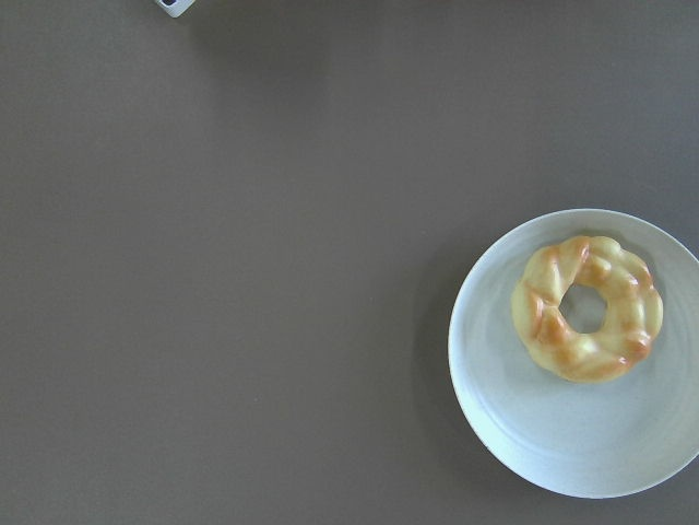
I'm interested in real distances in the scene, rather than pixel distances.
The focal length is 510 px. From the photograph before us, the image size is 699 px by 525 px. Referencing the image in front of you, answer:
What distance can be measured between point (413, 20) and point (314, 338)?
26.0 cm

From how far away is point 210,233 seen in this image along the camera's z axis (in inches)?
15.10

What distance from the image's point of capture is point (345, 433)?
368 millimetres

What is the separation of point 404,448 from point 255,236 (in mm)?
191

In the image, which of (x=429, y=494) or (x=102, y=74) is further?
(x=102, y=74)

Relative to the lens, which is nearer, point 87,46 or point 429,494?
point 429,494

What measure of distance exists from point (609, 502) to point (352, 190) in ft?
0.965

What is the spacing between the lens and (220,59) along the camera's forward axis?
39.8 centimetres

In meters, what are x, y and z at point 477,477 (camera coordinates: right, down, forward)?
(0.092, 0.152, 0.366)

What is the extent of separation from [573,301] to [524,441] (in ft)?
0.352

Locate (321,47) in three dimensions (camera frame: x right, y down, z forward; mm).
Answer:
(-22, -171, 398)

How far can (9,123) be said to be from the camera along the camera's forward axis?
0.393m

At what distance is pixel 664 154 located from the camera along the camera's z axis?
1.276 ft

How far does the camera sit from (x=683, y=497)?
36.4cm

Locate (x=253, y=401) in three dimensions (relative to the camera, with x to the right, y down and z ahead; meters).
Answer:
(-0.070, 0.099, 0.371)

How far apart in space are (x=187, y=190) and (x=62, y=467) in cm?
22.1

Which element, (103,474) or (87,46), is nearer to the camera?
(103,474)

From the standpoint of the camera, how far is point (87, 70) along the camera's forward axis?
397 mm

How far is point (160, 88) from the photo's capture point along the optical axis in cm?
39.5

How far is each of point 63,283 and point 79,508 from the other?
163 mm

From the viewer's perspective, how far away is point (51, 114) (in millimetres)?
393
